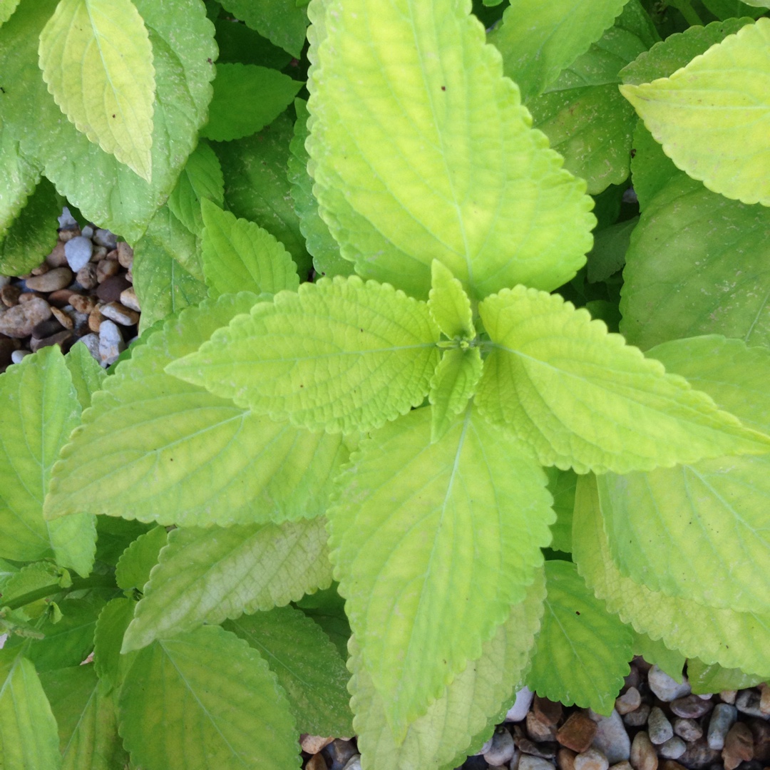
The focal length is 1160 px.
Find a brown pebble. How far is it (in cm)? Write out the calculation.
Pixel: (50, 279)
Edge pixels: (27, 286), (71, 274)
Span in pixels = √((71 − 27)² + (286 − 274)²) = 46 px
Actual span ≈ 2.3 cm
Distance = focal length × actual span ÷ span in pixels = 1160 × 2.3 ÷ 46 = 58.0 cm
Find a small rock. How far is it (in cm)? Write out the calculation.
Pixel: (612, 737)
Edge pixels: (599, 714), (621, 761)
Span in pixels = √((621 − 599)² + (761 − 714)²) = 52 px
Actual span ≈ 2.2 cm
Distance = focal length × actual span ÷ span in pixels = 1160 × 2.2 ÷ 52 = 49.1 cm
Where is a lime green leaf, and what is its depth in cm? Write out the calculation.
Pixel: (435, 550)
Edge pixels: (393, 737), (468, 411)
Span in pixels = √((468 − 393)² + (737 − 411)²) = 335 px
Actual span ≈ 9.3 cm
Distance = focal length × actual span ÷ span in pixels = 1160 × 9.3 ÷ 335 = 32.2 cm
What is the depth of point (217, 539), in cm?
36.8
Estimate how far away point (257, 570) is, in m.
0.368
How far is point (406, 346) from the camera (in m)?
0.331
